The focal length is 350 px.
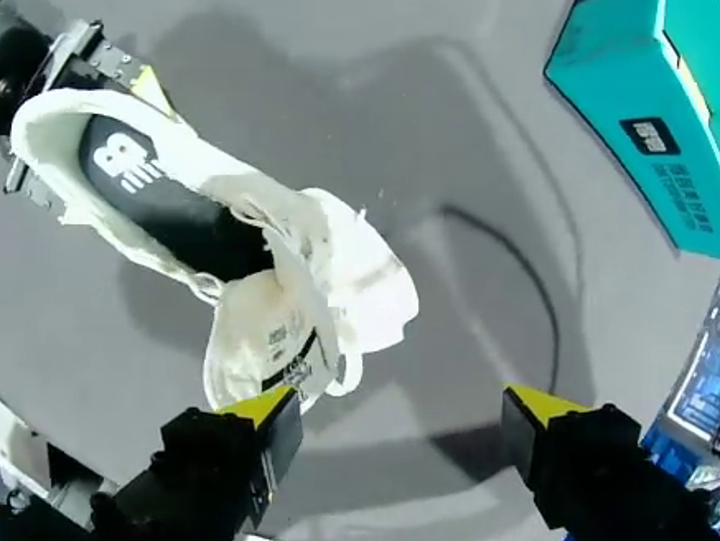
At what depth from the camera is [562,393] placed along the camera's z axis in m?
0.37

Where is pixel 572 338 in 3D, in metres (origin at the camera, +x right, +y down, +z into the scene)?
(0.248, 0.083, 0.352)

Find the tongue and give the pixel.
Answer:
(280, 347)

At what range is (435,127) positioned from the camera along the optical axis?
0.27m

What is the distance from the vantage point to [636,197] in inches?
13.05

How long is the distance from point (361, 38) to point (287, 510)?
474 mm

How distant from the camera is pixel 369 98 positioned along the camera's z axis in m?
0.25

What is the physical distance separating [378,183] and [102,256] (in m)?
0.24

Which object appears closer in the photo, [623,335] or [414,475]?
[414,475]

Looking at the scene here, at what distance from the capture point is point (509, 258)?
12.16 inches

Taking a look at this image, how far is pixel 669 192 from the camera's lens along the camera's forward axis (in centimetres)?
28.2

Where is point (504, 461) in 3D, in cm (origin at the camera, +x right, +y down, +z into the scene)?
(17.9, 24.8, 37.4)

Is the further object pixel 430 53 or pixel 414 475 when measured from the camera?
pixel 414 475

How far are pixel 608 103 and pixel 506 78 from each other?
0.345 ft

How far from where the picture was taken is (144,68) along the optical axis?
0.557ft

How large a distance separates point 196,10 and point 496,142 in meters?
0.29

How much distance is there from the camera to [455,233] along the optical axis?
29.3 cm

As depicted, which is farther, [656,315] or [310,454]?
[656,315]
